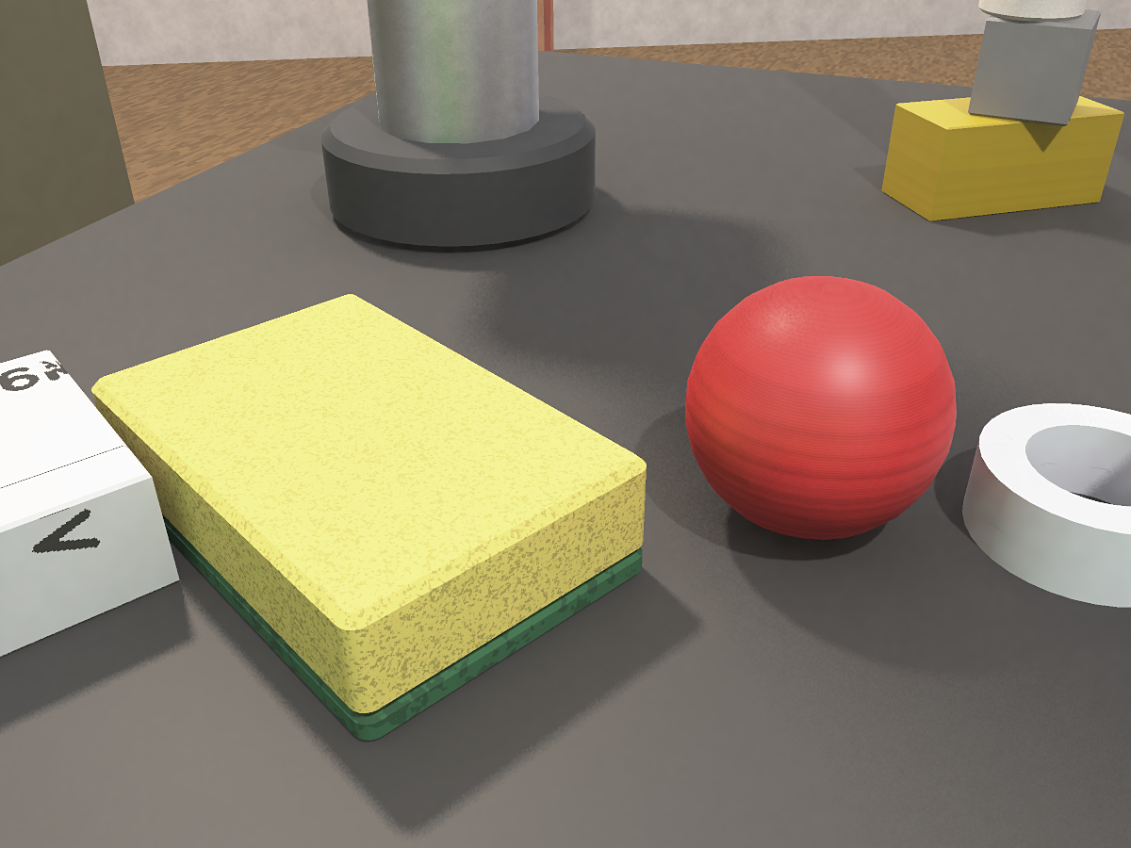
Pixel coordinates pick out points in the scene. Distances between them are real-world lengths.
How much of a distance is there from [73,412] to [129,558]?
0.039 m

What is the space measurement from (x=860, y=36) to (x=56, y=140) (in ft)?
11.024

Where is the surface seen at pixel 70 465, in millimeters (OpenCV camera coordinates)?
(-102, 9, 210)

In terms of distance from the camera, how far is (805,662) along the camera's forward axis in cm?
20.2

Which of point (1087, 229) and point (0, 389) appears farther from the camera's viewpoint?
point (1087, 229)

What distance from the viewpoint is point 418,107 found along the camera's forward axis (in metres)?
0.372

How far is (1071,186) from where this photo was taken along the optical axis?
1.351 feet

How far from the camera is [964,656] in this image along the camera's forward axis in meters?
0.203

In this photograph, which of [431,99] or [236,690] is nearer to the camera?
[236,690]

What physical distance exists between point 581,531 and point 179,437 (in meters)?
0.088

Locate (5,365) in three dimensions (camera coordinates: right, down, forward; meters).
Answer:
(-0.135, -0.014, 0.247)

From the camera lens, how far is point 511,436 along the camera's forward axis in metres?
0.217

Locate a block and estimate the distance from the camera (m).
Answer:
(1032, 69), 0.379 m

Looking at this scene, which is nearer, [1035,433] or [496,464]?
[496,464]

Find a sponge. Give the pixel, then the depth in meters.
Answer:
[377,501], 0.198 meters

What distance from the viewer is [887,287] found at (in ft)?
1.152

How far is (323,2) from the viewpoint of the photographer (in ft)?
10.833

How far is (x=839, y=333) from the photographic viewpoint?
20.3 cm

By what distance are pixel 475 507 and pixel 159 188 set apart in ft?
7.717
